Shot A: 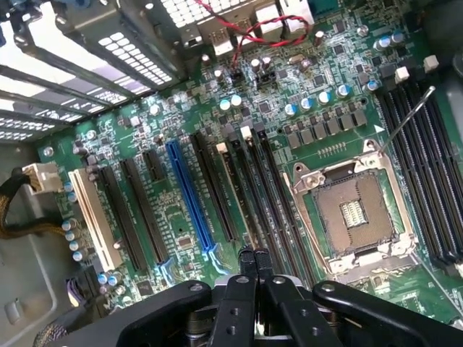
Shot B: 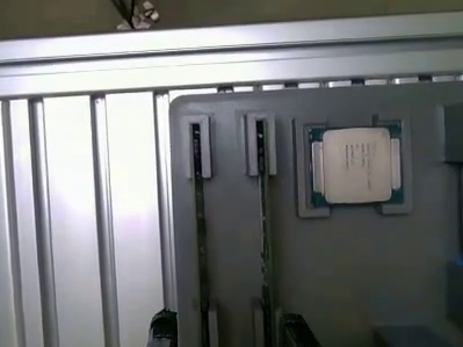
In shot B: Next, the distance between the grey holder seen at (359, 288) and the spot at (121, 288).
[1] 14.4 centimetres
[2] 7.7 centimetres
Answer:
[1] 14.4 centimetres
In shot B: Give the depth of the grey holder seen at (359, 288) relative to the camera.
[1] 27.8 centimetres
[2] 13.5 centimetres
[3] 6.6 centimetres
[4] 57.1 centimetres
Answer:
[1] 27.8 centimetres
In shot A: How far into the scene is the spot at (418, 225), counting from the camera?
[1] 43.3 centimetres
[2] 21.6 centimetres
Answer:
[2] 21.6 centimetres
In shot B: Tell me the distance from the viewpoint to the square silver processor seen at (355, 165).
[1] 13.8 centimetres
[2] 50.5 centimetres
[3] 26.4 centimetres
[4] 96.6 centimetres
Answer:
[3] 26.4 centimetres
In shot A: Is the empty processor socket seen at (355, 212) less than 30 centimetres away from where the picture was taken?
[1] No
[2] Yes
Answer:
[2] Yes
